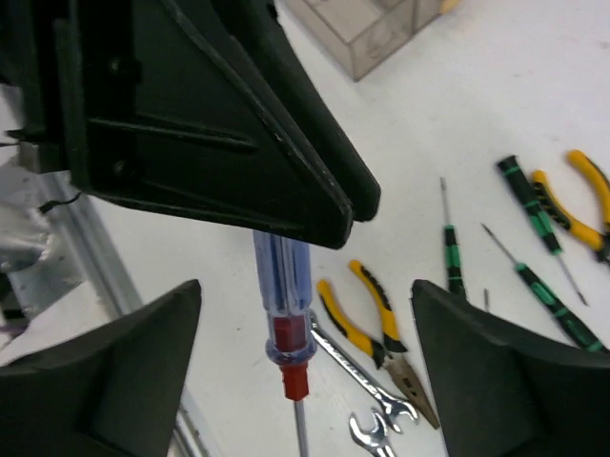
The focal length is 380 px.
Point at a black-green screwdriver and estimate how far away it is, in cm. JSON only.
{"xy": [573, 326], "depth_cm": 30.9}
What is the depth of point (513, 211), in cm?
34.6
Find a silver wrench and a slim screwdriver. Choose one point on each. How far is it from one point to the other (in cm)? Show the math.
Silver wrench: pixel (374, 440), depth ≈ 33.6 cm
Slim screwdriver: pixel (509, 167), depth ≈ 34.0 cm
Difference across the image ≈ 27.7 cm
Depth difference = 34.0 - 33.6 = 0.4 cm
Distance = √(difference across the image² + depth difference²) = √(27.7² + 0.4²) = 27.7 cm
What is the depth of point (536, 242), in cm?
33.8
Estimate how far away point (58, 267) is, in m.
0.434
